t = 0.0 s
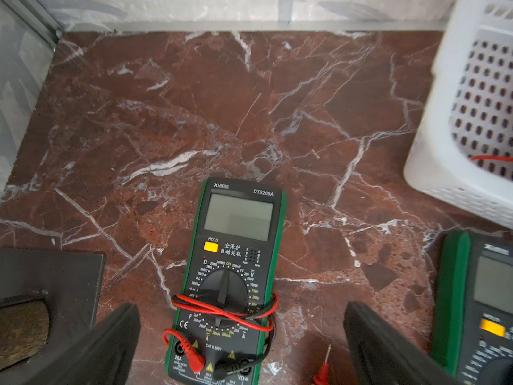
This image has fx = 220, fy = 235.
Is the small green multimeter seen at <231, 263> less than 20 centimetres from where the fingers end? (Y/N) Y
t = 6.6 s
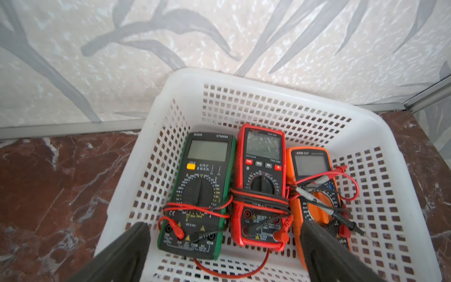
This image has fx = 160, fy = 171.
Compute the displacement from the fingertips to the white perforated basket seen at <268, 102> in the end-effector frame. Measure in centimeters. right by 7.2, up by 2.1, forward by 19.7
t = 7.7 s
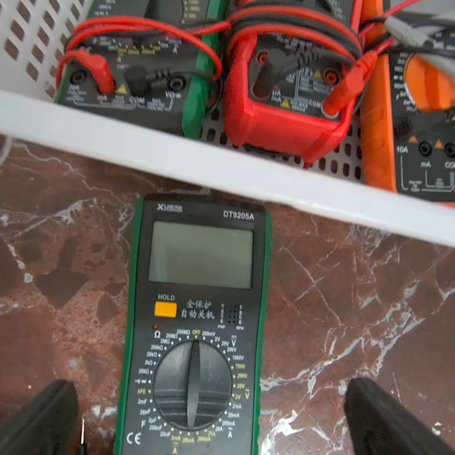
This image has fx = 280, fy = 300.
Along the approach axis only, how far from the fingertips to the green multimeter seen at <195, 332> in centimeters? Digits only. 5.8
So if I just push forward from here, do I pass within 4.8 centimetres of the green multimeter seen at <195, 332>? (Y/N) Y
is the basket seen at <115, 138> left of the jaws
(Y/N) Y
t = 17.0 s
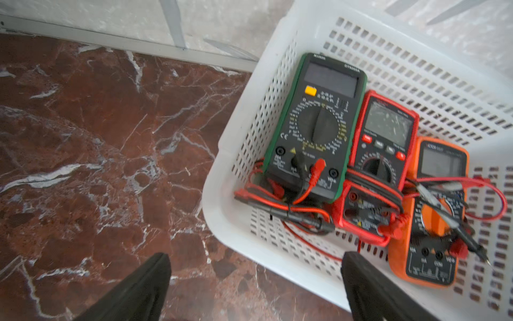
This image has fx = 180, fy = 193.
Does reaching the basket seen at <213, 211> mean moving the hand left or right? left
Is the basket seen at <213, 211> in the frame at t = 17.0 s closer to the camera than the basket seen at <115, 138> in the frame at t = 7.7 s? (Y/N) N
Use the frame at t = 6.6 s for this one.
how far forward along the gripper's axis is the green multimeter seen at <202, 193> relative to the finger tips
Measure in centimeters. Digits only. 10.4
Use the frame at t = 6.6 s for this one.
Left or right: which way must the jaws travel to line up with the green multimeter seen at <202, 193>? left
